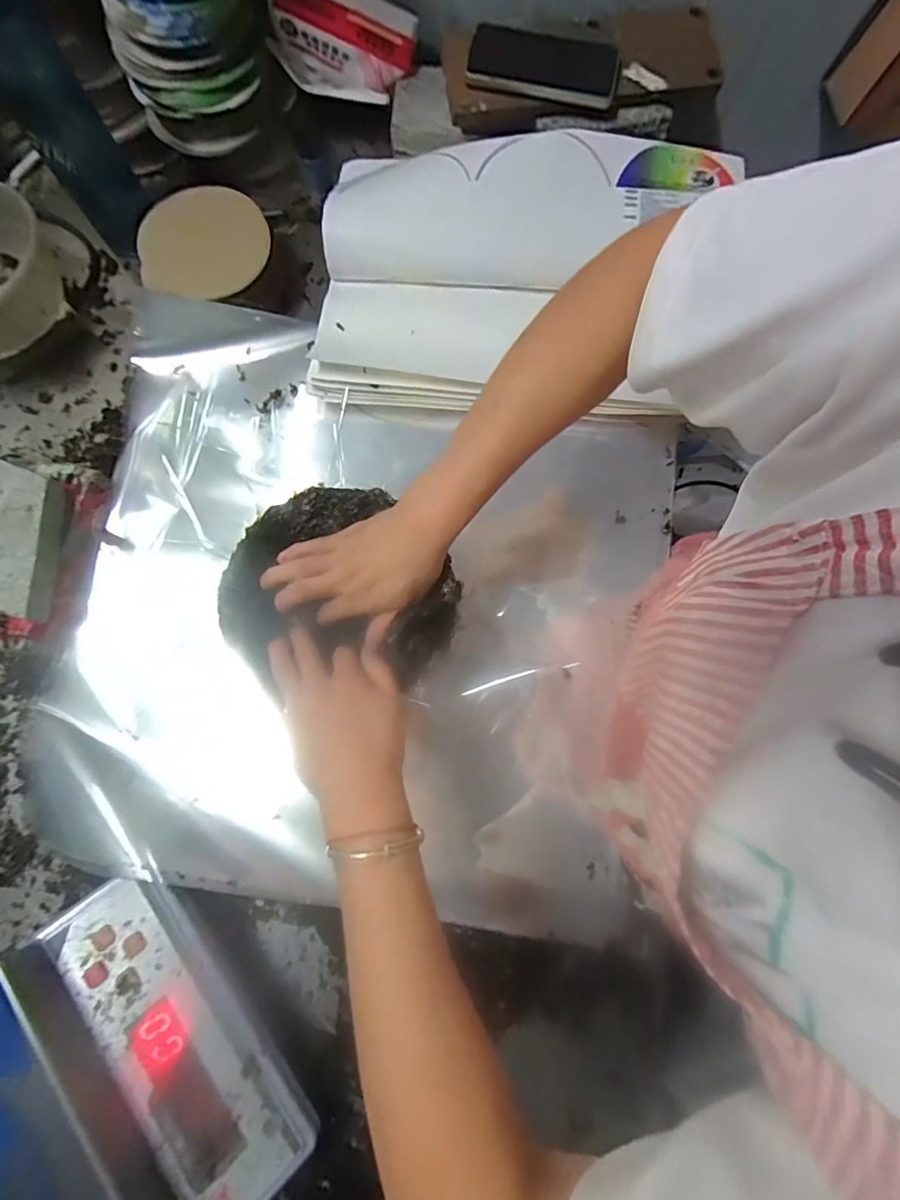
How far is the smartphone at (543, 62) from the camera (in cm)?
52.3
